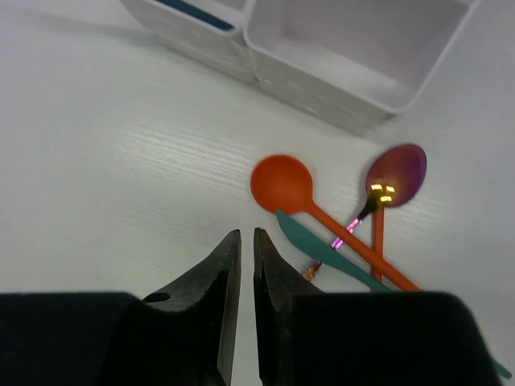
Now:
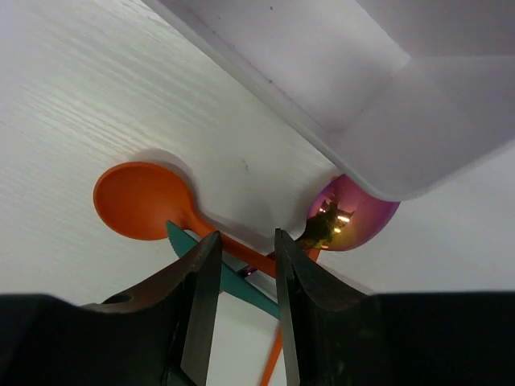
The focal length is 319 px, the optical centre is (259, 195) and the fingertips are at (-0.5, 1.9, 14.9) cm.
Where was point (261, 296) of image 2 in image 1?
[348, 263]
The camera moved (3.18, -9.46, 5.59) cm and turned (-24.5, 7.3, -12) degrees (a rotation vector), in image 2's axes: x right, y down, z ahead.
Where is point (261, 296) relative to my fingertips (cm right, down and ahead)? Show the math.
Same point in image 1: (348, 263)
Lens distortion: small
Corrected for the turn = (348, 263) rotated by (24.5, -7.3, 12) degrees = (303, 138)
Parallax in y = 138 − 296 = -158 px
Pixels from centre = 138 − 195 = -57 px
Depth = (focal length × move down − pixels from centre × move ahead) ÷ parallax = (319 × (-9.46) − (-57) × 5.59) ÷ (-158) = (-3017.74 − (-318.63)) ÷ (-158) = -2699.11 ÷ (-158) = 17.1 cm
Right of the camera = (x − centre x) × depth ÷ focal length = (261 − 259) × 17.1 ÷ 319 = 0.1 cm
Down from the camera = (y − centre y) × depth ÷ focal length = (296 − 195) × 17.1 ÷ 319 = 5.4 cm
From the fingertips = (right, down, depth) − fingertips = (0.1, 5.4, 17.1) − (-0.5, 1.9, 14.9) = (0.6, 3.5, 2.2) cm
If I closed now, would that point be between the fingertips? no
